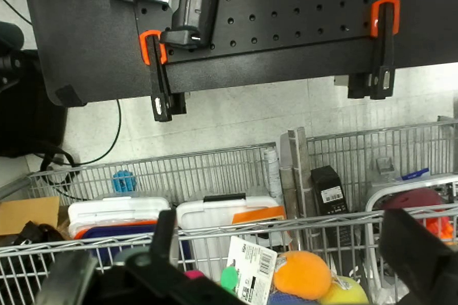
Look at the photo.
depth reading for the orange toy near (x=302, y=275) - 53cm
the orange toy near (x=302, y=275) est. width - 8cm
